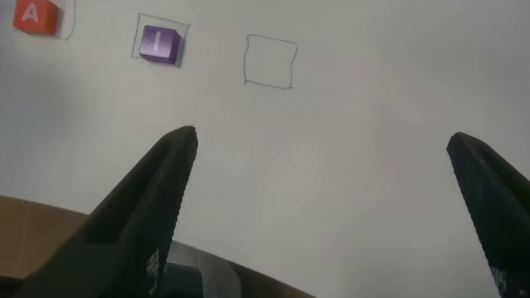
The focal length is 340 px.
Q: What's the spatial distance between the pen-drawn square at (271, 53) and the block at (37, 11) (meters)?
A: 0.224 meters.
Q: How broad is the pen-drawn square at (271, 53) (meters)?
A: 0.047 meters.
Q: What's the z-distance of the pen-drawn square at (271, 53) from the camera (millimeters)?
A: 337 millimeters.
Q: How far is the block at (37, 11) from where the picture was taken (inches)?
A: 12.6 inches.
